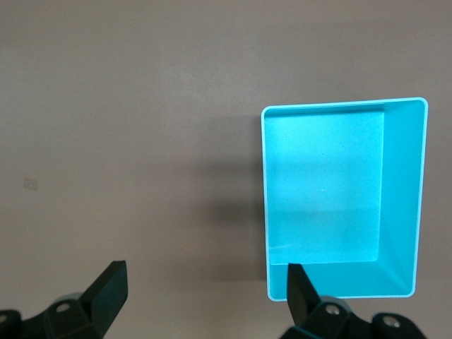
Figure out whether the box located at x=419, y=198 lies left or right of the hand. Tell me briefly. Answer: To grasp the box located at x=419, y=198, the jaws have to slide right.
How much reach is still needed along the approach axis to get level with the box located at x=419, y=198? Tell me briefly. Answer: The approach-axis offset between the TCP and the box located at x=419, y=198 is 10.0 inches.
